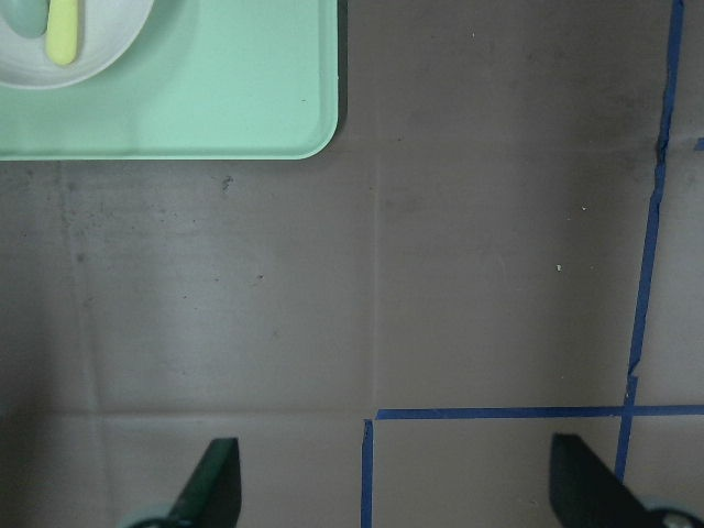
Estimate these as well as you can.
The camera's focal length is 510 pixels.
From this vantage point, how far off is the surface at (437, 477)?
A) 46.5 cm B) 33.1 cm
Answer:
A
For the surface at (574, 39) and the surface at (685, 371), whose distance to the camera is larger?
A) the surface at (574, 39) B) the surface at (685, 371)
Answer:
B
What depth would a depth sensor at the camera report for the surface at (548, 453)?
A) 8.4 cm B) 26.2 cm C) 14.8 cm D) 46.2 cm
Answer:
D
